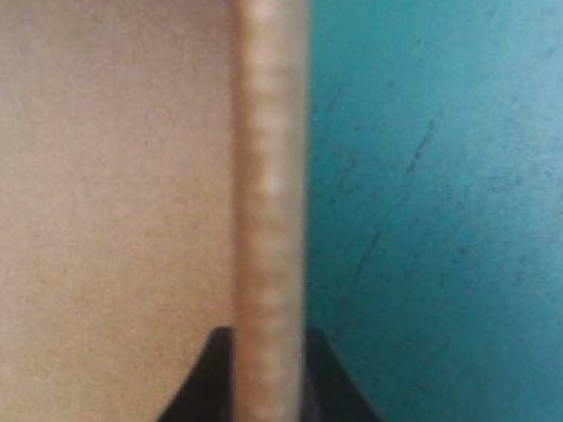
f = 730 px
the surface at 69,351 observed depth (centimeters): 16.1
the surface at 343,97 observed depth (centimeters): 34.0
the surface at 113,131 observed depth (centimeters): 14.9
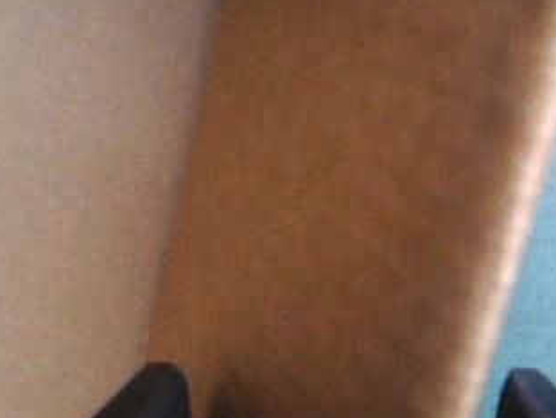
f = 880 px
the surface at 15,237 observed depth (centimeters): 17.5
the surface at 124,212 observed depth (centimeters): 17.5
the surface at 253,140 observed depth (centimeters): 13.5
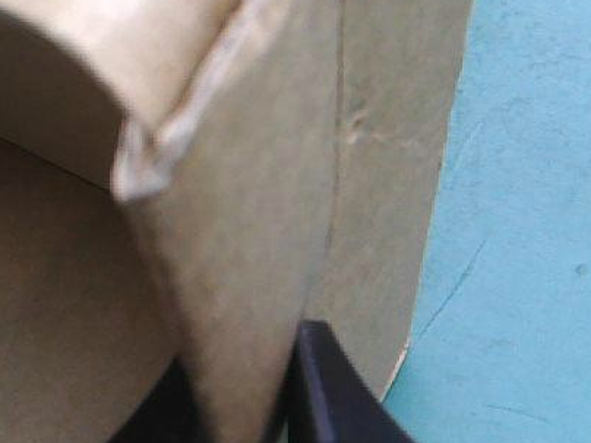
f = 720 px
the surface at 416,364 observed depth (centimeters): 23.9
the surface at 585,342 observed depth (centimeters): 23.9
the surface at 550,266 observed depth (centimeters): 25.3
